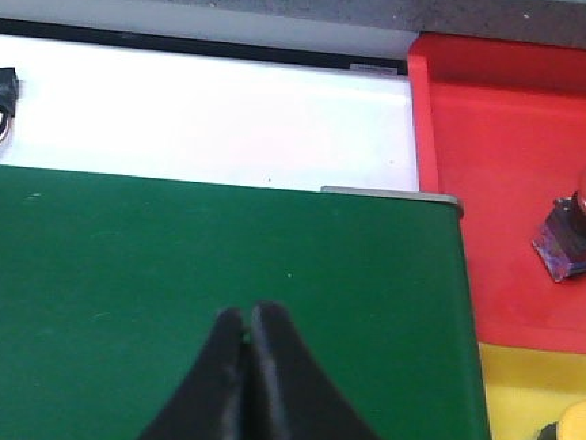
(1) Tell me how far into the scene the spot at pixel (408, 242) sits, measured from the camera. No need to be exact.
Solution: About 36 centimetres.
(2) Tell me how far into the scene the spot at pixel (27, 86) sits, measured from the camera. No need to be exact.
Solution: About 48 centimetres.
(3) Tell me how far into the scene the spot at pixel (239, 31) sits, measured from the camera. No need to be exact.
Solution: About 51 centimetres.
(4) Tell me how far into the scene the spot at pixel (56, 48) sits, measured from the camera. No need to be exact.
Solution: About 51 centimetres.
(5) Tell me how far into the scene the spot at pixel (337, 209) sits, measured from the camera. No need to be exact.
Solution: About 37 centimetres.
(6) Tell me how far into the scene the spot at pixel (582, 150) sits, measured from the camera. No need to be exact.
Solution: About 50 centimetres.
